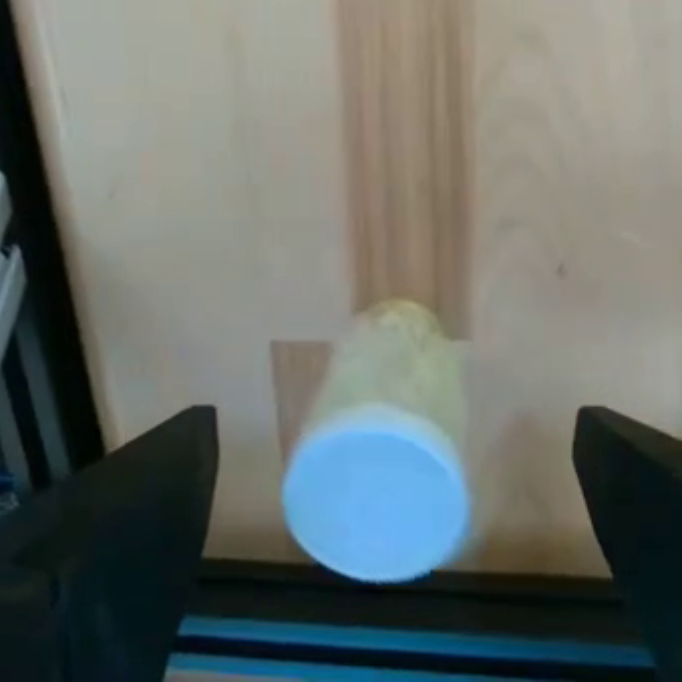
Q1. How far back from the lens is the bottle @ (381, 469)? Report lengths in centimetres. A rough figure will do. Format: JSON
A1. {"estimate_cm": 9}

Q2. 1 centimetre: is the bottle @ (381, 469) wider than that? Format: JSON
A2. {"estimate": true}

